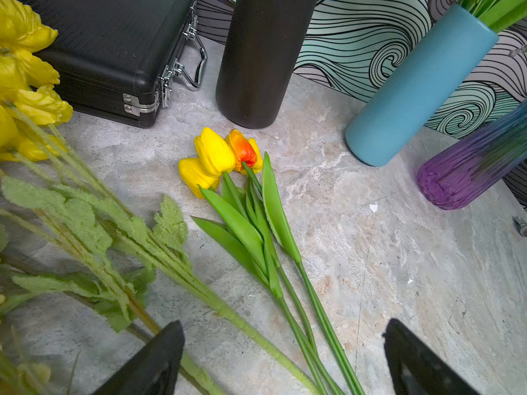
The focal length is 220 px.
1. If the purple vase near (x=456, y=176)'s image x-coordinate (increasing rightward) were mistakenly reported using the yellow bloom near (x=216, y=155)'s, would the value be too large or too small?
too small
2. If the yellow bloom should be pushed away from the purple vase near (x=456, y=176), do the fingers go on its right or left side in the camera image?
right
